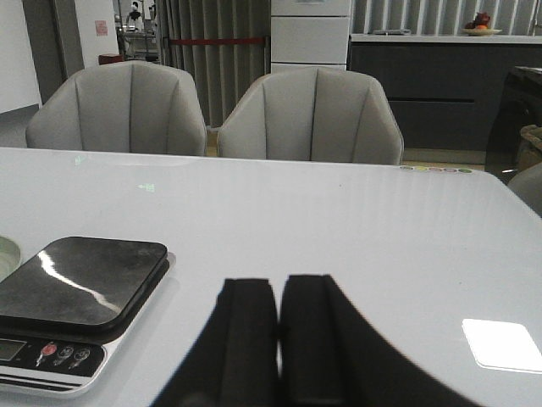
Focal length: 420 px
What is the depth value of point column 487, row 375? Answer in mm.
349 millimeters

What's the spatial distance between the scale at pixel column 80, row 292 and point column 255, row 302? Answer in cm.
33.3 centimeters

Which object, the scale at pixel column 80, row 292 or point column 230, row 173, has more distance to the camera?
Point column 230, row 173

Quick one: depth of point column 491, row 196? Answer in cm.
70.8 centimeters

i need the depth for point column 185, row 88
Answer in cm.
116.5 centimeters

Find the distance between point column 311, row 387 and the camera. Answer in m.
0.079 meters

